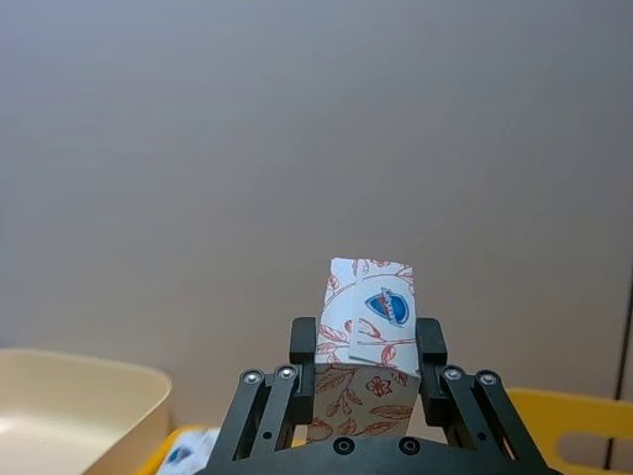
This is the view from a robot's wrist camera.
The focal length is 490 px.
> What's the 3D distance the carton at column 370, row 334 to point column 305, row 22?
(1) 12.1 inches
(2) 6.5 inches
1
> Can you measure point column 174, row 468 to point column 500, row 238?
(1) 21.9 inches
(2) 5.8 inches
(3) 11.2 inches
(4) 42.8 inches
3
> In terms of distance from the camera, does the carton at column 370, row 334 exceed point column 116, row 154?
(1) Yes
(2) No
2
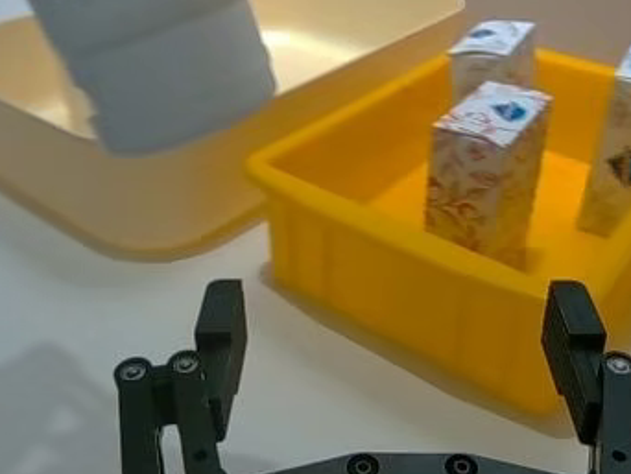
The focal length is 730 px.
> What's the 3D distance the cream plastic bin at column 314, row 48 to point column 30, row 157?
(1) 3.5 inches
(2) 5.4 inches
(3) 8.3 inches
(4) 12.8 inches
4
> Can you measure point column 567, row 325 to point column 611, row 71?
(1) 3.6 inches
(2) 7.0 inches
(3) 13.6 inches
3
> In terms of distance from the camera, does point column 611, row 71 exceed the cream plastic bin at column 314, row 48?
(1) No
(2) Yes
1
